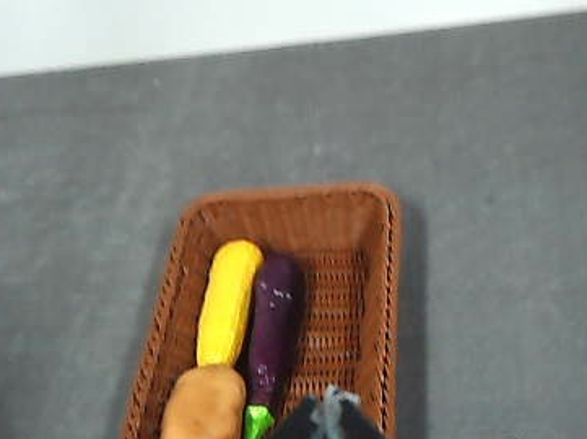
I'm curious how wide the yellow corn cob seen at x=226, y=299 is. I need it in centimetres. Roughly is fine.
4 cm.
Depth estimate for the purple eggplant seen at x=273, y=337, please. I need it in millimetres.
569 mm.
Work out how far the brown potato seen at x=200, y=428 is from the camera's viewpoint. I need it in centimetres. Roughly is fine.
51 cm.
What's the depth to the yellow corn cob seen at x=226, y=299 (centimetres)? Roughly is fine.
59 cm.
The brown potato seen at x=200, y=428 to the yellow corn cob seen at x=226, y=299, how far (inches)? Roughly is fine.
5 in.
